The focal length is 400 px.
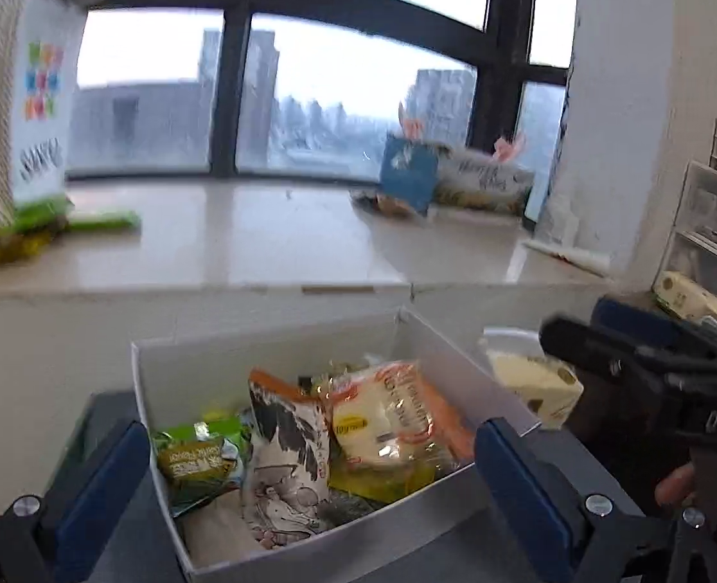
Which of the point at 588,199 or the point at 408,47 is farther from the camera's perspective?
the point at 408,47

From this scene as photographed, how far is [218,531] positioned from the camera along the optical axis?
0.218 meters

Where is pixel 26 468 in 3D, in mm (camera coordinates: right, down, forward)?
(-458, 247, 364)

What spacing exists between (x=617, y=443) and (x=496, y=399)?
1200 mm

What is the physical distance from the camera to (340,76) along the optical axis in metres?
0.874

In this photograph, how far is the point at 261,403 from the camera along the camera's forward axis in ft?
0.853

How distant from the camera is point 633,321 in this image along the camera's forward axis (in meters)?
0.208

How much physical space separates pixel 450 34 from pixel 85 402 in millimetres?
1122

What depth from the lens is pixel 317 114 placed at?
0.900 m

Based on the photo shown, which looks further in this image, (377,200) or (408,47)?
(408,47)

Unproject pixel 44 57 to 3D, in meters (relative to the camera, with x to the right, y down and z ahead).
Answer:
(-0.526, -0.421, 0.430)

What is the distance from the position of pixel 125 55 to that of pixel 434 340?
33.94 inches

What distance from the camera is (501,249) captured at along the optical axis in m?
0.733

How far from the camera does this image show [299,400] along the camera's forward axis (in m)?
0.279

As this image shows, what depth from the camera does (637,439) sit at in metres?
1.060

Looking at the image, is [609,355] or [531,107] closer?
[609,355]

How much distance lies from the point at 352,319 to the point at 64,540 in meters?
0.356

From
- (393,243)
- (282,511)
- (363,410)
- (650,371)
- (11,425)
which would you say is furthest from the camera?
(393,243)

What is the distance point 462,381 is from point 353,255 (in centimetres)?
24.0

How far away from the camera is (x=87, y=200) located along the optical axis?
1.944 ft

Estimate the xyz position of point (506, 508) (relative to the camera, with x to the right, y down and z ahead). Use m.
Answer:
(0.041, 0.057, 0.089)

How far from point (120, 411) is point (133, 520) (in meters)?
0.142

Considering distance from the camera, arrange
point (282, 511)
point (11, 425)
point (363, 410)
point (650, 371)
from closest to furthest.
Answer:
point (650, 371) → point (282, 511) → point (363, 410) → point (11, 425)
